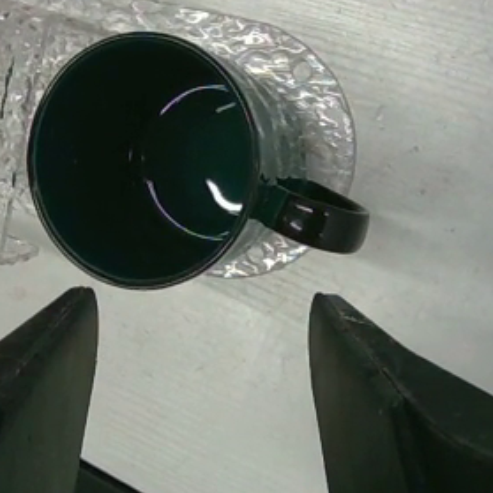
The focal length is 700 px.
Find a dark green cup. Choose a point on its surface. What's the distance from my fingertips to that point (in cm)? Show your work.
Where the fingertips would meet: pixel (199, 306), depth ≈ 14.9 cm
Dark green cup: pixel (168, 154), depth ≈ 31.9 cm
Forward = object depth - fingertip depth = 31.9 - 14.9 = 17.0 cm
Right of the fingertips ≈ -1.8 cm
Down from the fingertips ≈ -4.8 cm
Total distance = sqrt(forward^2 + right^2 + down^2) = sqrt(17.0^2 + (-1.8)^2 + (-4.8)^2) = 17.8 cm
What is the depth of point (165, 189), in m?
0.32
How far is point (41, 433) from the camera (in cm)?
10.0
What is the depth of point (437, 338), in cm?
29.2
